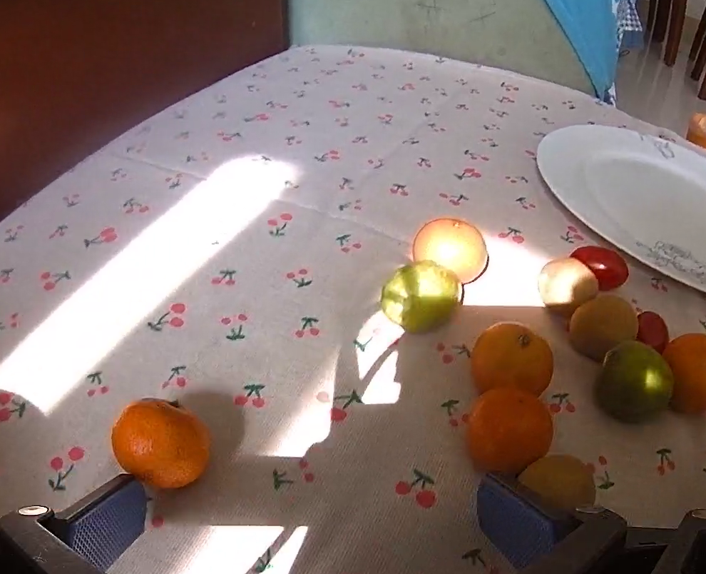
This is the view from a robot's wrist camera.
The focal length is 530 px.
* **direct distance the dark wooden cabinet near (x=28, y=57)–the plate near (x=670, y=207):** 42.1 cm
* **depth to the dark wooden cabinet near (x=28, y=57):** 26.2 cm
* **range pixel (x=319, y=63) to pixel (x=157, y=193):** 25.7 cm
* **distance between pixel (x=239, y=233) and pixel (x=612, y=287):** 18.9 cm
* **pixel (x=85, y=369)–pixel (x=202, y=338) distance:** 5.0 cm
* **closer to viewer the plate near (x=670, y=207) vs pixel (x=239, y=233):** Pixel (x=239, y=233)
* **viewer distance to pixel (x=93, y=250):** 24.9 cm
